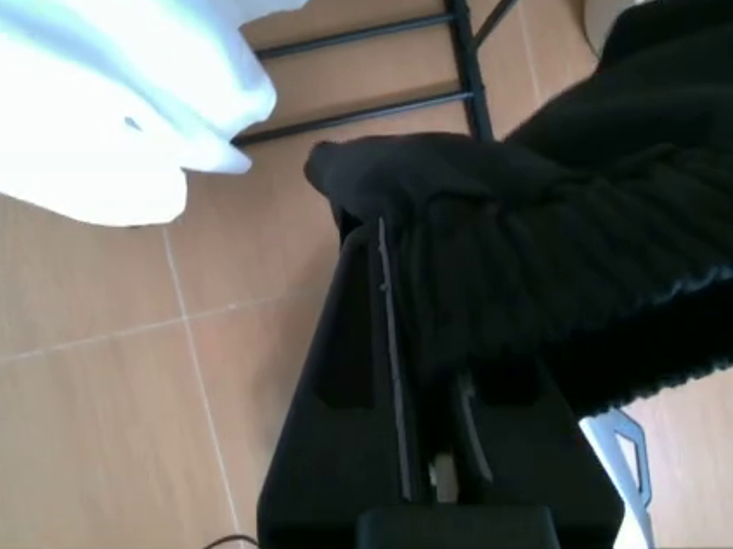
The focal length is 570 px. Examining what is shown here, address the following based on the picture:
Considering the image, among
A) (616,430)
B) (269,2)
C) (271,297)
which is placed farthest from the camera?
(271,297)

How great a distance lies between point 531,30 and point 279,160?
588 millimetres

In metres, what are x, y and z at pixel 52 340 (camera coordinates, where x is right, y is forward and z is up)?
(-0.627, 1.128, -0.131)

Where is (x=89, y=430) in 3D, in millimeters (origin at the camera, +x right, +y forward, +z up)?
(-555, 1133, -311)

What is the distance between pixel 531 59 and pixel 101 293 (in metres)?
1.002

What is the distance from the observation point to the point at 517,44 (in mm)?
1173

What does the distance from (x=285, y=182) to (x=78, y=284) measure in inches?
18.14

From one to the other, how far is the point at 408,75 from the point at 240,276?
0.537m

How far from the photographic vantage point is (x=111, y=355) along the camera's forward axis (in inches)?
44.72

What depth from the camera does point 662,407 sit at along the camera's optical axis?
1249mm

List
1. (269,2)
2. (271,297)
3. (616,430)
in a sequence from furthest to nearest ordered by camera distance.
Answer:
(271,297) > (616,430) > (269,2)

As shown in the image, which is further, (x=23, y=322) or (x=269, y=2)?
(x=23, y=322)

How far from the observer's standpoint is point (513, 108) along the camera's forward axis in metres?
1.181

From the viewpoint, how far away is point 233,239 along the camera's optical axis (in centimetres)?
115.5

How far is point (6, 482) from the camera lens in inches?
44.21

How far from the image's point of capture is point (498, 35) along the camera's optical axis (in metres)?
1.169

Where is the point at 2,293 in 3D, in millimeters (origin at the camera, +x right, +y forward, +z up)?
(-726, 1121, -38)

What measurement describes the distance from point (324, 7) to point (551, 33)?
18.68 inches

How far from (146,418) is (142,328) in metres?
0.181

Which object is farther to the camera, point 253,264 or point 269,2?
point 253,264

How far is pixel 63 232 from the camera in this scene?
1.130m

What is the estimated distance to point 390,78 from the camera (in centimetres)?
116.0
